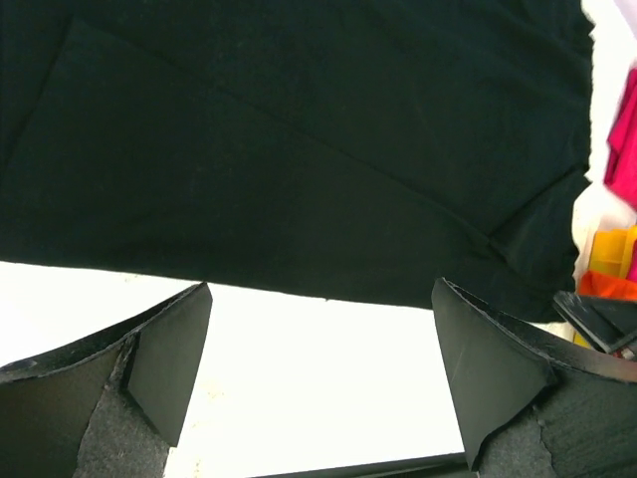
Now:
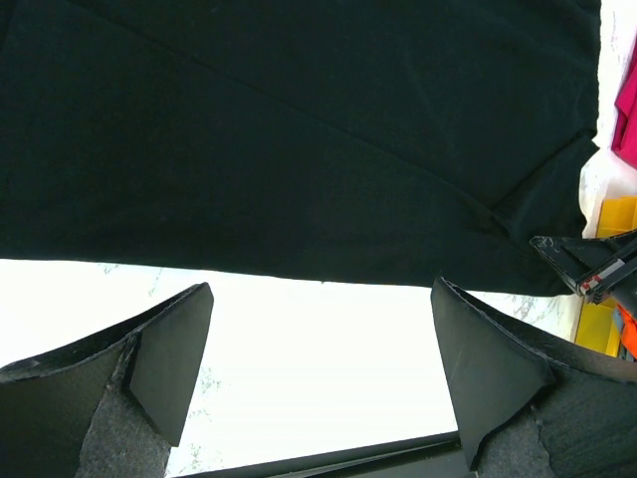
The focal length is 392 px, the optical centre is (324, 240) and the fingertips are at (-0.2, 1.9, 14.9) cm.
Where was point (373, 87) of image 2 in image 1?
[381, 118]
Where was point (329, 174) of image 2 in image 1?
[336, 197]
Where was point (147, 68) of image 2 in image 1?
[177, 95]
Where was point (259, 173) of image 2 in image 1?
[270, 194]
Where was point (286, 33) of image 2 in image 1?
[304, 67]
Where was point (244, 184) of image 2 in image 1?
[256, 204]
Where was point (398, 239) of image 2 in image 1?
[399, 261]
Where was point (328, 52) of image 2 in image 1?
[342, 85]
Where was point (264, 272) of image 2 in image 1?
[270, 287]
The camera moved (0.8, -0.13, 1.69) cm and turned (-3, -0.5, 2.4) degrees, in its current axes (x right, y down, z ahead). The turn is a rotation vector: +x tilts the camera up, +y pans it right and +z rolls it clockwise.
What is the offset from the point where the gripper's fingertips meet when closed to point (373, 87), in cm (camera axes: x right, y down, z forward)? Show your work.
Match in image 1: (381, 118)
Lens distortion: small
With the camera's turn undone = (381, 118) rotated by (3, 0.5, -2.4) degrees = (380, 93)
Disparity in x = 380 - 373 = 7 px, too small to triangulate
Depth: about 34.1 cm
Right of the camera: about 4.3 cm
Down from the camera: about -13.5 cm
Offset = (right, down, depth) - fingertips = (4.3, -13.5, 34.1) - (-0.2, 1.9, 14.9) = (4.5, -15.4, 19.2) cm
Between the fingers? no
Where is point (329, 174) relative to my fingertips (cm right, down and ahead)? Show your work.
Match in image 1: (336, 197)
Lens distortion: small
With the camera's turn undone = (336, 197) rotated by (3, 0.5, -2.4) degrees = (337, 176)
Disparity in x = 337 - 329 = 8 px, too small to triangulate
Depth: about 32.9 cm
Right of the camera = (x - centre x) * depth / focal length = (329 - 324) * 32.9 / 392 = 0.4 cm
Down from the camera = (y - centre y) * depth / focal length = (174 - 240) * 32.9 / 392 = -5.5 cm
Offset = (right, down, depth) - fingertips = (0.4, -5.5, 32.9) - (-0.2, 1.9, 14.9) = (0.6, -7.4, 18.0) cm
Between the fingers? no
